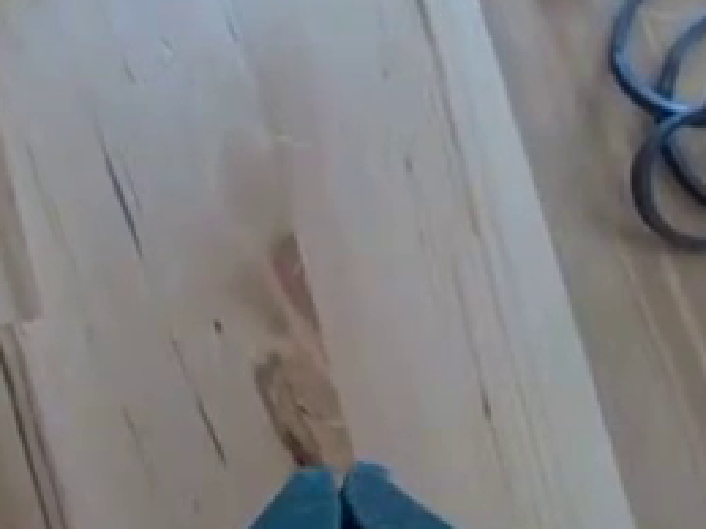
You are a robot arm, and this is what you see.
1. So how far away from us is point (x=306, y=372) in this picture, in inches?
5.8 inches
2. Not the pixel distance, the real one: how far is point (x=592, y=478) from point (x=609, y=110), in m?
0.066 metres
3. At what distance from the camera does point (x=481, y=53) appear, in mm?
167 millimetres
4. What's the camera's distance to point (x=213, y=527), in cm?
13.8 centimetres
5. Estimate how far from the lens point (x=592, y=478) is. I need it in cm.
15.3 centimetres
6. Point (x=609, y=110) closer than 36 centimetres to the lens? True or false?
True
